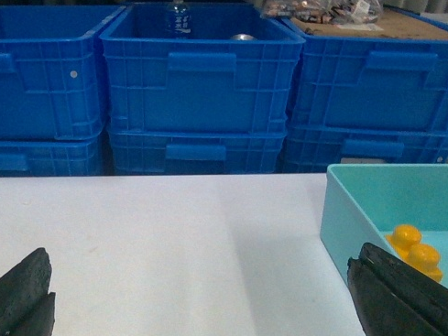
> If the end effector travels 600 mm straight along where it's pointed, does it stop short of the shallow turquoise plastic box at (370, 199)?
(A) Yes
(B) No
B
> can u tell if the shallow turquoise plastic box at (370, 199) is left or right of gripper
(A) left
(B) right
B
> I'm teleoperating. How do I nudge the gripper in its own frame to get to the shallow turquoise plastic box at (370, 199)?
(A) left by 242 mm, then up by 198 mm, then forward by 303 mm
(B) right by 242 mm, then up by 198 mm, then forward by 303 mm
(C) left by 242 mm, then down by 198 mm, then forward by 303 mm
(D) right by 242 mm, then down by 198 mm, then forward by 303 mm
D
